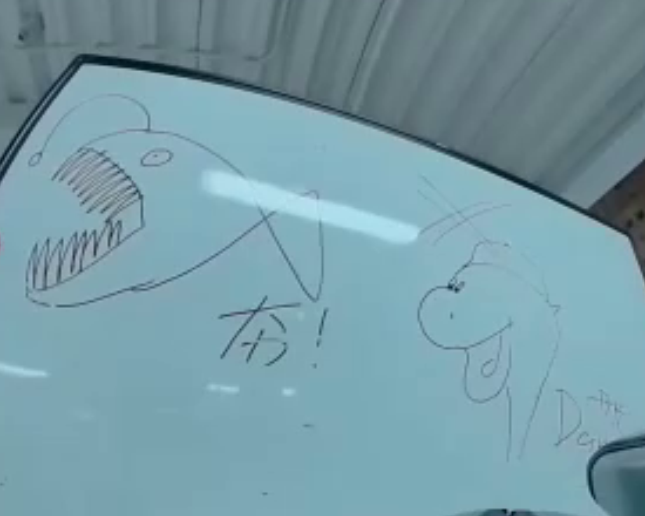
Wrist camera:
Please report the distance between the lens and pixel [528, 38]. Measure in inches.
54.7 inches.
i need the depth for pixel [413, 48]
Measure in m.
Roughly 1.576 metres from the viewpoint.
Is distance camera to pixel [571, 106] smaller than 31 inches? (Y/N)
N.
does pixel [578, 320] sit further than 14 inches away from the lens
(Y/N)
Y.
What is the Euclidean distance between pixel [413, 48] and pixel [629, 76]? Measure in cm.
It comes to 112.5 centimetres.
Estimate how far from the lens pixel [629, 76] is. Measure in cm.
Close to 133.1 centimetres.
